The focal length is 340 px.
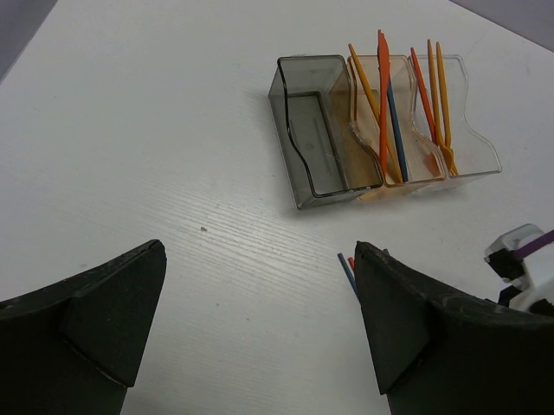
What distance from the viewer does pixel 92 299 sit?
9.0cm

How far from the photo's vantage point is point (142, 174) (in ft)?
1.19

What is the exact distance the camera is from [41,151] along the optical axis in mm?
344

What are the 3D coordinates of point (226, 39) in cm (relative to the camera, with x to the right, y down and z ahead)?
(-5.6, -21.8, 42.9)

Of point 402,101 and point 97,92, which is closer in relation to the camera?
point 97,92

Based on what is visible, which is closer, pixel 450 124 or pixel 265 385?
pixel 265 385

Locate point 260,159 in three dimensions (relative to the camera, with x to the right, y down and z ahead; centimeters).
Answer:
(-1.2, -6.0, 39.7)

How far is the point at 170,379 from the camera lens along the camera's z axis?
31.8 cm

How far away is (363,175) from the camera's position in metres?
0.38

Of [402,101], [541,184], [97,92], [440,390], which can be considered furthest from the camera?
[541,184]

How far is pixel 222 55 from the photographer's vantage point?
0.42m

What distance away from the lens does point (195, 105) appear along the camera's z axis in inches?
15.58

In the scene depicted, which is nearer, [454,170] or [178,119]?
[178,119]

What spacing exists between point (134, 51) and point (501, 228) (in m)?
0.52

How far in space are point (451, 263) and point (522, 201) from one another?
0.523 feet

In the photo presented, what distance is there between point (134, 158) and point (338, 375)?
1.034 ft

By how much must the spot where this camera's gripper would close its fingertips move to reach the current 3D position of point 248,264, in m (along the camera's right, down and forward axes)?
(-0.018, 0.041, 0.213)

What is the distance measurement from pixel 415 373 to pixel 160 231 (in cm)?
30.6

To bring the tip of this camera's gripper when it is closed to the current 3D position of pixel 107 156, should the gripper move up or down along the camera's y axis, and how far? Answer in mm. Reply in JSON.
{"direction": "up", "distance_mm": 75}

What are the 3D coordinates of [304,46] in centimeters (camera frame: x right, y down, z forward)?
(4.5, -22.1, 45.3)

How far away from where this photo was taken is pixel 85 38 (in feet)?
1.27

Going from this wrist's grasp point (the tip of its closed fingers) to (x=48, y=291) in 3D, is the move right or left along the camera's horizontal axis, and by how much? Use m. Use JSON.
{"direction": "left", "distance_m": 0.053}

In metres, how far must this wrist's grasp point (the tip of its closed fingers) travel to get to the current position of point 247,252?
0.22

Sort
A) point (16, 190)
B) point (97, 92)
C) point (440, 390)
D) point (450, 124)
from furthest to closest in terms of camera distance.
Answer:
point (450, 124) → point (97, 92) → point (16, 190) → point (440, 390)

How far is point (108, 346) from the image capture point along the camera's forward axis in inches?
3.90

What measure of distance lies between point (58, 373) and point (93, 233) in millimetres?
289

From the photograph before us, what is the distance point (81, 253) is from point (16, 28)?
264 millimetres
